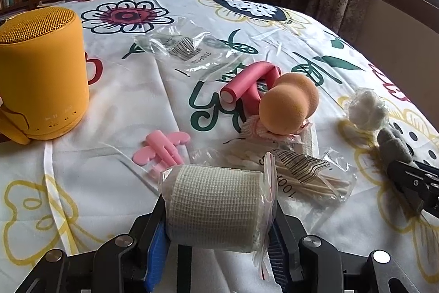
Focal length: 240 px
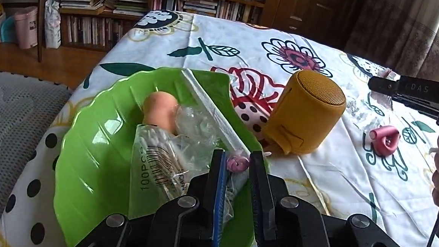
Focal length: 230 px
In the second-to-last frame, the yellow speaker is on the left.
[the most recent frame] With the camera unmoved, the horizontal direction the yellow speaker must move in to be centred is left.
